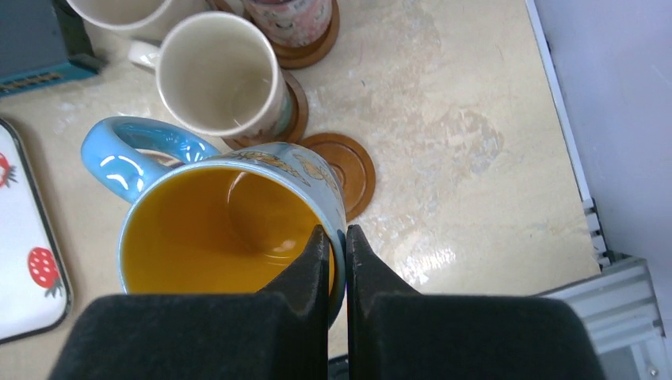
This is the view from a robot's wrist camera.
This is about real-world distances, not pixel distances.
Query: need distance the spot at pixel (567, 31) to the spot at pixel (225, 277)
Result: About 17.6 in apart.
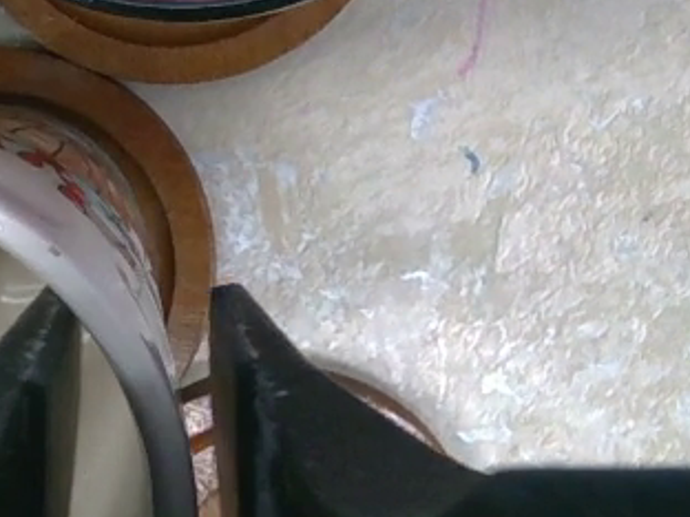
Query: need distance the spot at pixel (224, 361) to the spot at pixel (576, 85)
Result: About 6.3 in apart.
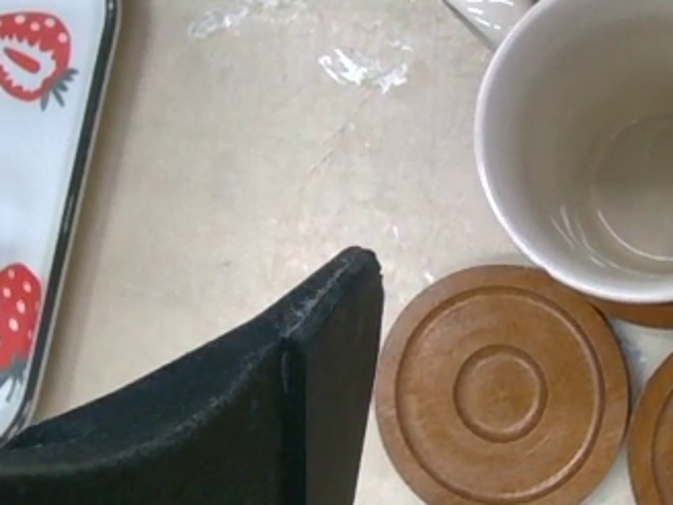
Query: need distance the spot at pixel (212, 483) to the spot at pixel (602, 68)
Result: About 9.6 in apart.
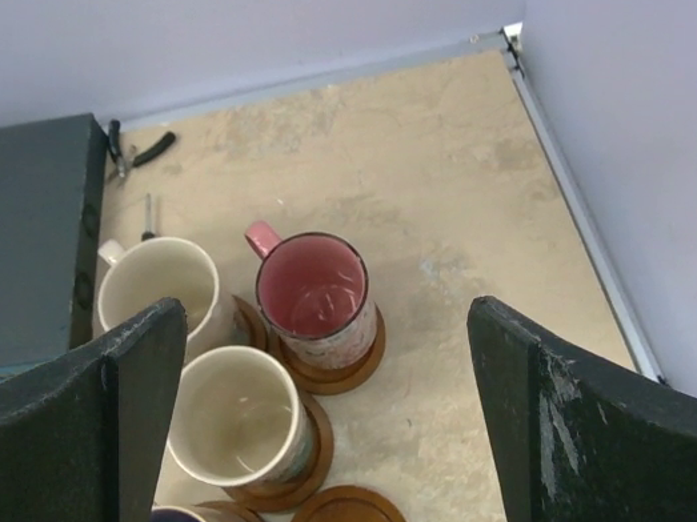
Query: need distance the spot at pixel (561, 33) to the spot at pixel (188, 270)
Result: About 17.6 in apart.
